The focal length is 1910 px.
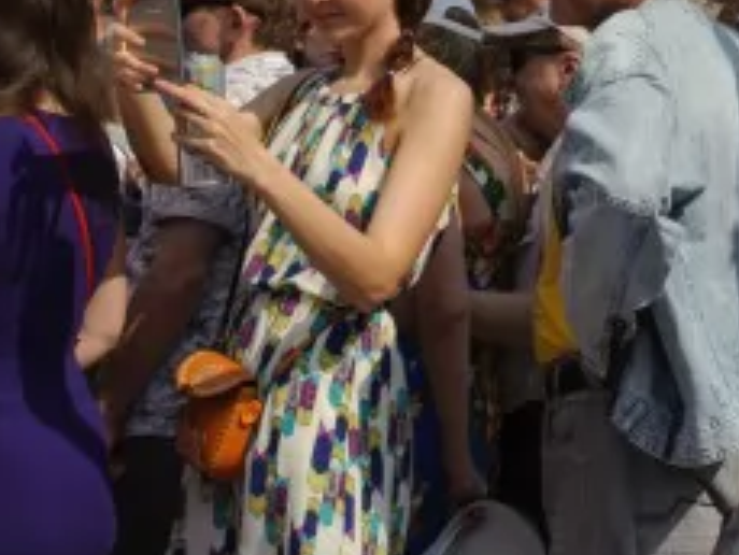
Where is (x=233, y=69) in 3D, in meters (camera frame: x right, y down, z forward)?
(-0.31, -0.47, 4.34)

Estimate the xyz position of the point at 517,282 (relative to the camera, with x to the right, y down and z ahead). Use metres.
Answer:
(0.29, 0.01, 3.71)

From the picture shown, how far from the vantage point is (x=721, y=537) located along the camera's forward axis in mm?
3031

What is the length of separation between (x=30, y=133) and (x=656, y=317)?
0.97 meters

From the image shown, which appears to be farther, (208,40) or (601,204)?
(208,40)

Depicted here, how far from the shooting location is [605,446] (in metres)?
3.01

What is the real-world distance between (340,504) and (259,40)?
175cm

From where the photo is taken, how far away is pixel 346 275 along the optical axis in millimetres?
2862

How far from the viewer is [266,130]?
125 inches

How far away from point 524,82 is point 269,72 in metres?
0.62

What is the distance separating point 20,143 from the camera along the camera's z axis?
2.80 meters

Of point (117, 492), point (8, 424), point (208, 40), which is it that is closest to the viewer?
point (8, 424)

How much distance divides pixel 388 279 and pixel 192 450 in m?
0.41

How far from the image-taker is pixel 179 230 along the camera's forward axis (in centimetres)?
326

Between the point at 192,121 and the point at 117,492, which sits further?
the point at 117,492

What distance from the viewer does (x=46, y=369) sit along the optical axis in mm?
2816

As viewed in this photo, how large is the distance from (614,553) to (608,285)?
449 millimetres

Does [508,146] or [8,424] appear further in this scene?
[508,146]

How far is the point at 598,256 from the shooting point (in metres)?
2.84

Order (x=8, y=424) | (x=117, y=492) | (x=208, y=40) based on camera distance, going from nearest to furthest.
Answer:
(x=8, y=424), (x=117, y=492), (x=208, y=40)

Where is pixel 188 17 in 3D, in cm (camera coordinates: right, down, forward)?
(-41, -58, 434)

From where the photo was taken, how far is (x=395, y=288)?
115 inches

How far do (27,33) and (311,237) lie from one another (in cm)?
53
